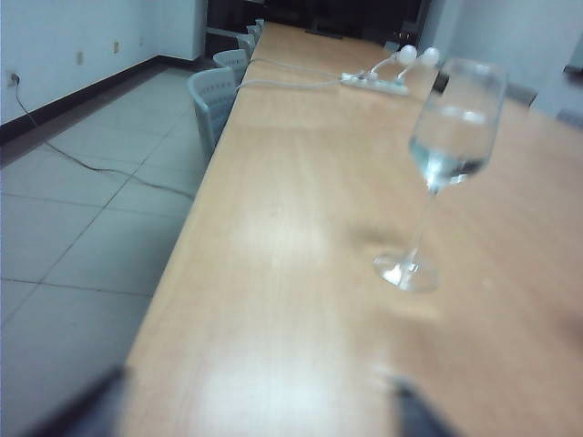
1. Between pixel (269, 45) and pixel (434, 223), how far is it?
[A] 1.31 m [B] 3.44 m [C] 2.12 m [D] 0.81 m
[C] 2.12 m
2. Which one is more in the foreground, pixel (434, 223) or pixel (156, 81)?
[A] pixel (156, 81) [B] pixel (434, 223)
[B] pixel (434, 223)
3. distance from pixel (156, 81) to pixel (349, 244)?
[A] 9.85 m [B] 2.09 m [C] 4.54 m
[C] 4.54 m
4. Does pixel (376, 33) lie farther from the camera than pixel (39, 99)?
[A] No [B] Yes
[B] Yes
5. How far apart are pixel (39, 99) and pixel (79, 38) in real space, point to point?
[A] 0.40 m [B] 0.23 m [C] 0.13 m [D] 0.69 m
[D] 0.69 m
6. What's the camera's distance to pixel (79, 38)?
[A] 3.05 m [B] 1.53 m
[A] 3.05 m
